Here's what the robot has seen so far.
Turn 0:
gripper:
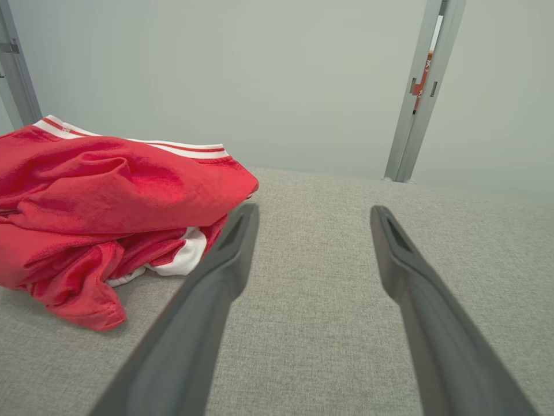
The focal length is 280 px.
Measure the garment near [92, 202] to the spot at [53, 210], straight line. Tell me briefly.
Around 3.1 cm, point to point.
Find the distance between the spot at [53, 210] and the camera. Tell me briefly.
21.3 cm, roughly.
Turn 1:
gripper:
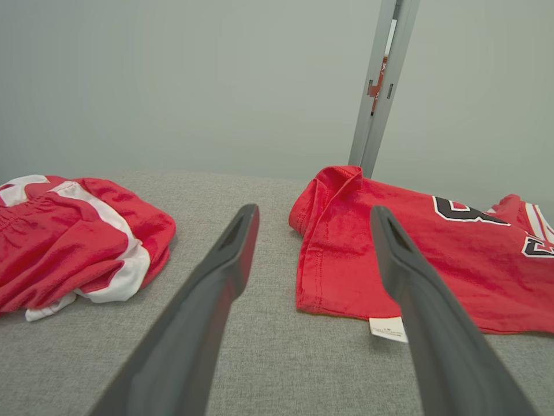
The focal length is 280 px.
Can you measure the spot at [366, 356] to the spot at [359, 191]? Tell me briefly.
It's about 17.5 cm.
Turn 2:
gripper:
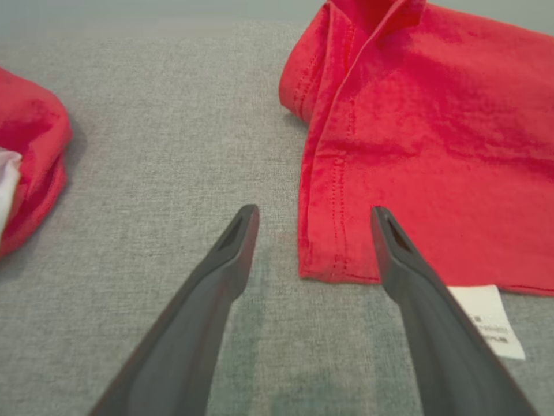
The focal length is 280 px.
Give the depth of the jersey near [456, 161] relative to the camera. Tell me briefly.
That's 14.9 cm.
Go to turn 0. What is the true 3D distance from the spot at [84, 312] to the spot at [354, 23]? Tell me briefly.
66.9 cm or so.
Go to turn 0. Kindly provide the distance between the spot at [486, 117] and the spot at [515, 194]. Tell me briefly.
They're about 25.3 cm apart.
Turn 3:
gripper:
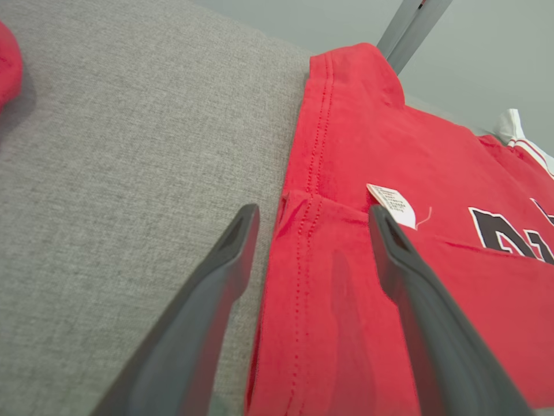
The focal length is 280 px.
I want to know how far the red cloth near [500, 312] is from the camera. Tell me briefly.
Roughly 14.2 cm from the viewpoint.
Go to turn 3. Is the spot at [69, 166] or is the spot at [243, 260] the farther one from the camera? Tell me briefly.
Looks like the spot at [69, 166].
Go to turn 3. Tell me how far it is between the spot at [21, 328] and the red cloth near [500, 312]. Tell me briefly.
Best guess: 20.9 cm.
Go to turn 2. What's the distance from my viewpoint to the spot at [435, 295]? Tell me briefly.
Looks like 6.6 cm.
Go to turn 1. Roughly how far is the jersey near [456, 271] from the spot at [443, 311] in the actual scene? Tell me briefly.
I get 24.9 cm.
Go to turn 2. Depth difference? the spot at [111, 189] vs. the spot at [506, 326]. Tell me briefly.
That's about 4.4 cm.
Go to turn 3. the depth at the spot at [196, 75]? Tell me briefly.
Approximately 18.0 cm.
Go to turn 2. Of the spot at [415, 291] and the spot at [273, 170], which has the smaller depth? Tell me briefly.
Should be the spot at [415, 291].
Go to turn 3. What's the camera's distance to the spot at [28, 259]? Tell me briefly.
The spot at [28, 259] sits about 10.3 cm away.
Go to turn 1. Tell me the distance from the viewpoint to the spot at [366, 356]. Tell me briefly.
Its depth is about 20.1 cm.
